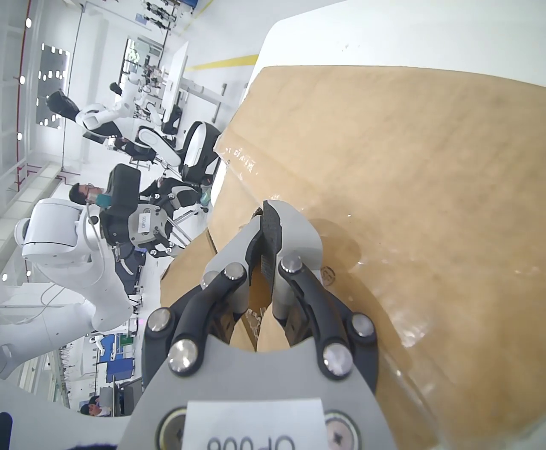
The depth of point column 335, row 75 is 14.0 centimeters.
The depth of point column 288, row 117 is 18.1 centimeters.
The camera sees point column 171, row 94 at a depth of 172.9 centimeters.
Looking at point column 193, row 191 and point column 422, row 210, the camera sits closer to point column 422, row 210.
